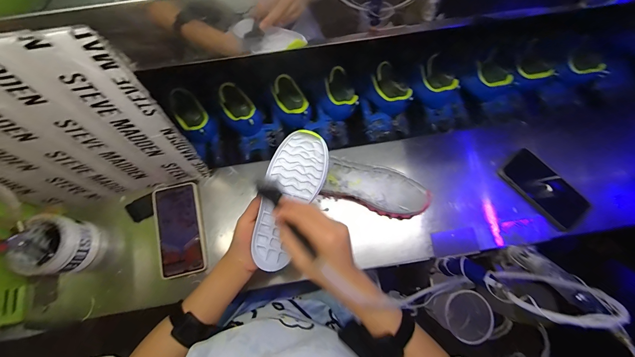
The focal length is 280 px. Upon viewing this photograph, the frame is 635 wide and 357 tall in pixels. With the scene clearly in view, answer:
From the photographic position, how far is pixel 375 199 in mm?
522

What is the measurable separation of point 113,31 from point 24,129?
218 mm

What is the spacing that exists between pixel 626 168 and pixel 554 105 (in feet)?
1.013

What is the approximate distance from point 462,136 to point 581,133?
18.95 inches

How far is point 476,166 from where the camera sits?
577mm

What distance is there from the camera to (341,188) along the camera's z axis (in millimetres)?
526

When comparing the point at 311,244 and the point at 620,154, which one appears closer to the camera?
the point at 311,244

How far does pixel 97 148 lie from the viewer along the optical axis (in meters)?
0.422

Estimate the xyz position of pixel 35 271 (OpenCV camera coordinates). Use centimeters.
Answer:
(-45.0, 14.9, 44.9)

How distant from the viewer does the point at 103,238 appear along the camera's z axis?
54.5 cm

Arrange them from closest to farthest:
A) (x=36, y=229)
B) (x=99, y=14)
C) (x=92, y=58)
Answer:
(x=99, y=14) < (x=92, y=58) < (x=36, y=229)

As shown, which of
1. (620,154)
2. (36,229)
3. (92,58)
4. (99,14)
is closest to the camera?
(99,14)

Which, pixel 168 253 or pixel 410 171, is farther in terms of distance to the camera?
pixel 410 171

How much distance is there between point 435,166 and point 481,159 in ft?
0.295

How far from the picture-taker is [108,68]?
0.999 feet

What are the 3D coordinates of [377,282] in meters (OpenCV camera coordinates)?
(0.145, 0.249, 0.674)

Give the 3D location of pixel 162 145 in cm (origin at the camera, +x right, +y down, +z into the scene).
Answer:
(-24.5, -5.1, 44.4)

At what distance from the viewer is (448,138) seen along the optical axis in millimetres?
592

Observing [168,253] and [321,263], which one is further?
[168,253]

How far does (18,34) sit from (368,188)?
492 millimetres

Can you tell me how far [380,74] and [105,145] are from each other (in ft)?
1.641

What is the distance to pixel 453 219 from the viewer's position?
550 mm

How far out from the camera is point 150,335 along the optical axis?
1.296 feet
